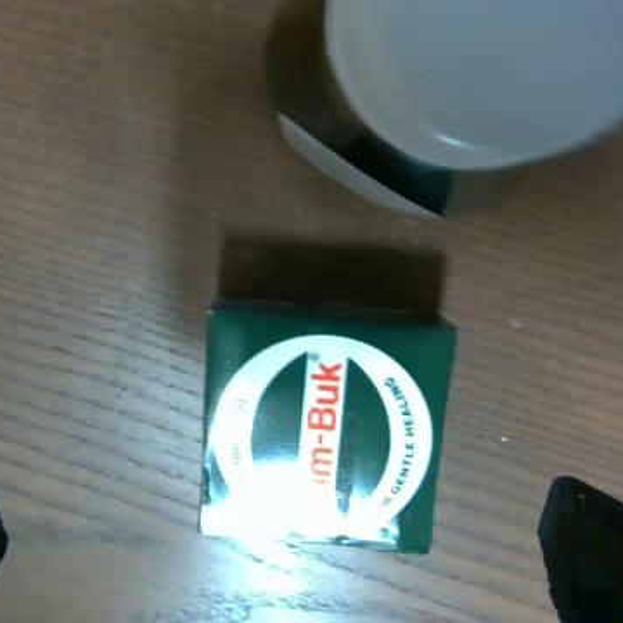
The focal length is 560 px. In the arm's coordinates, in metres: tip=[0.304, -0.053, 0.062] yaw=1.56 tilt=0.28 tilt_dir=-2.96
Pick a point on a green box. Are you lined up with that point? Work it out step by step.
Green box: pixel (327, 374)
Going straight down, the gripper lands at: (261, 411)
Gap right in the image ≈ 0.017 m
Gap up in the image ≈ 0.010 m
Image right, in the arm's axes = (cos(yaw), sin(yaw)) = (cos(1.56), sin(1.56)) = (0.011, 1.000)
Image up, in the arm's axes = (-sin(yaw), cos(yaw)) = (-1.000, 0.011)
Move = gap right × image right + gap up × image up = 0.017 × (0.011, 1.000) + 0.010 × (-1.000, 0.011) = (-0.010, 0.017) m
Target = tip + move = (0.304, -0.053) + (-0.010, 0.017) = (0.294, -0.036) m
Distance to move = √((-0.010)² + 0.017²) = 0.01972 m
Lined up (within 0.02 m)? 0.01972 < 0.02, so yes
